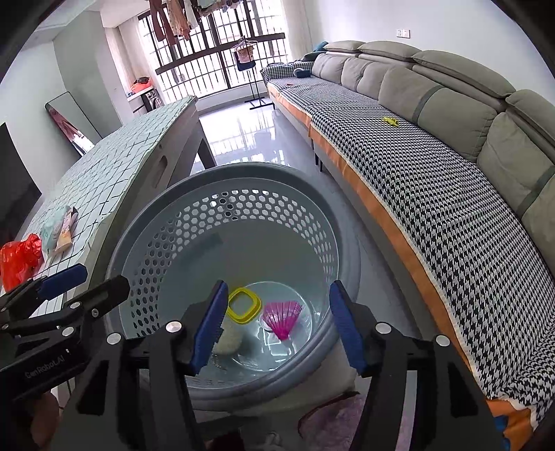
> How far off is the point at (253, 212) from whoever took this picture? Reply in plain English.
From the lens, the point at (253, 212) is about 0.29 meters away.
> How much distance separates the camera from the point at (210, 75)? Reply in plain English.
In this image, the depth of the point at (210, 75) is roughly 2.76 meters.
> Depth to the point at (138, 104), please. Reply in plain English.
The distance from the camera to the point at (138, 104) comes out to 2.00 meters.
> whats closer to the camera the point at (120, 296) or the point at (150, 293)
Reply in plain English.
When the point at (120, 296) and the point at (150, 293) are compared by distance to the camera, the closer is the point at (120, 296).
> Is it the case that the point at (164, 103) is closer to the camera than the point at (297, 154)?
Nope.
> Between the point at (253, 212) and the point at (164, 103), how far is it? Reply in plain English.
The point at (253, 212) lies at a distance from the point at (164, 103) of about 3.64 meters.
